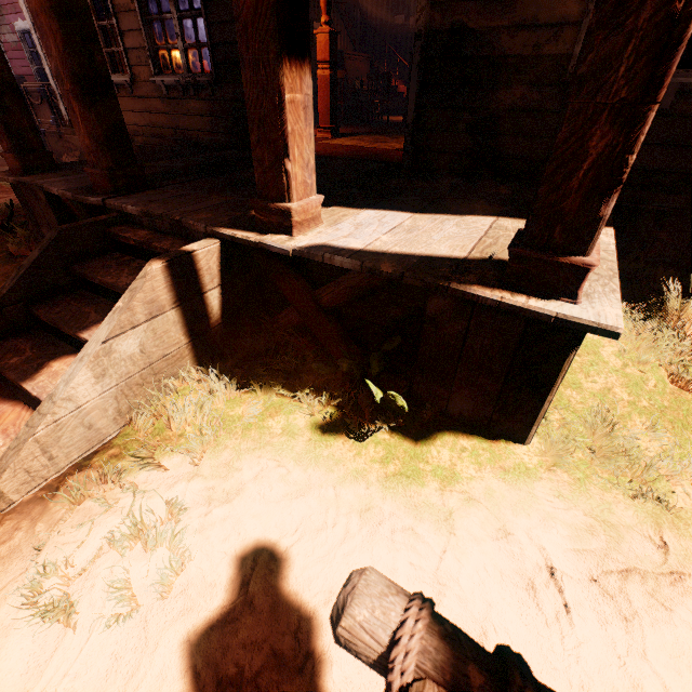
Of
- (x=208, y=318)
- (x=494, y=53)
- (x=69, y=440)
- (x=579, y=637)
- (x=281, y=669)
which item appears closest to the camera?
(x=281, y=669)

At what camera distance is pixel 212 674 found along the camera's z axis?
4.28ft

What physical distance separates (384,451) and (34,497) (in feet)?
6.36

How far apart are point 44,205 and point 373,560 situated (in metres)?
4.80

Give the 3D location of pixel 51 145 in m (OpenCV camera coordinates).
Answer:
(-8.22, -5.59, 9.65)

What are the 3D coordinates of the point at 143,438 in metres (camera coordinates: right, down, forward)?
(-1.22, 0.56, 2.08)

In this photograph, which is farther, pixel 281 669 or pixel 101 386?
pixel 101 386

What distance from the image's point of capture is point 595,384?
92.0 inches

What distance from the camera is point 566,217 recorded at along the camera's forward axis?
1.50 meters

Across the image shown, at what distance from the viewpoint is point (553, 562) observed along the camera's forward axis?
1.61 m

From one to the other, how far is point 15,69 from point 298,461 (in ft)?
60.3

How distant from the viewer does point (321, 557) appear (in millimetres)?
1633

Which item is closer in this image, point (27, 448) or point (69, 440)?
point (27, 448)

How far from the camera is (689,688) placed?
1286 millimetres

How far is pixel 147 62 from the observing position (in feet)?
18.3

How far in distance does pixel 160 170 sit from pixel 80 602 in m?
4.17

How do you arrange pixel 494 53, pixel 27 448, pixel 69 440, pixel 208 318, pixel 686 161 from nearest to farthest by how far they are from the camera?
1. pixel 27 448
2. pixel 69 440
3. pixel 208 318
4. pixel 686 161
5. pixel 494 53

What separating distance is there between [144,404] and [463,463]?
6.59 feet

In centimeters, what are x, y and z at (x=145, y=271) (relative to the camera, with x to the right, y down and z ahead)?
(-123, -45, 211)

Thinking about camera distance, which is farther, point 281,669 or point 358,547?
point 358,547

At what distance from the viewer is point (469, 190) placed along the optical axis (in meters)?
3.40

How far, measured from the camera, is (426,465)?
6.68 ft

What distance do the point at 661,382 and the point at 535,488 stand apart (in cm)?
123
